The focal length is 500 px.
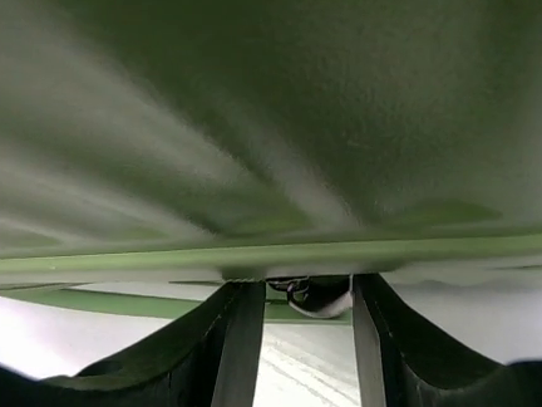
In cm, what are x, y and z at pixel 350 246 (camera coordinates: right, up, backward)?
(1.7, -0.9, -10.5)

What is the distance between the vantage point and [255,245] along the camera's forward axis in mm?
111

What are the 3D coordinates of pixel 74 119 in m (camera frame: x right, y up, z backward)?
(-0.030, 0.013, -0.079)

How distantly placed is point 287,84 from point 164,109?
19 millimetres

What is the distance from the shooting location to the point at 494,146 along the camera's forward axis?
73 mm

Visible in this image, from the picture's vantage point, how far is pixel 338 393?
0.788ft

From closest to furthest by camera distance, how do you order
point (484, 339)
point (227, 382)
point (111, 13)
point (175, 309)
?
point (111, 13) < point (227, 382) < point (484, 339) < point (175, 309)

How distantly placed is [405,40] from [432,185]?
0.032m

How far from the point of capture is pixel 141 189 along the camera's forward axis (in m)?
0.094

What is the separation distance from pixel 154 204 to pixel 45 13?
0.044 m

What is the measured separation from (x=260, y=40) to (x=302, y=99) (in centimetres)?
1.1

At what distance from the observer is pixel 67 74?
0.229 ft

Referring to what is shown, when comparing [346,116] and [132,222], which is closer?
[346,116]

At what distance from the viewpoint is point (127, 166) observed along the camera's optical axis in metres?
0.088

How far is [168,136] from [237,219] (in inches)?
1.05

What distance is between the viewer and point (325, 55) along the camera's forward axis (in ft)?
0.203

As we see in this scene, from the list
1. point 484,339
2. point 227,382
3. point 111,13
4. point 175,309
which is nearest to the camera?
point 111,13

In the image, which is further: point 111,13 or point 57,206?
point 57,206

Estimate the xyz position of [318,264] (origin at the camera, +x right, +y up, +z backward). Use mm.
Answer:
(11, -13, -109)

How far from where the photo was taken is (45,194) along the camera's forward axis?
10.1 cm

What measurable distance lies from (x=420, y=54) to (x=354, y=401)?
21.0cm

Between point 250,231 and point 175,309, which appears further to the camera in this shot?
point 175,309

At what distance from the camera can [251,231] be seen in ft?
0.344
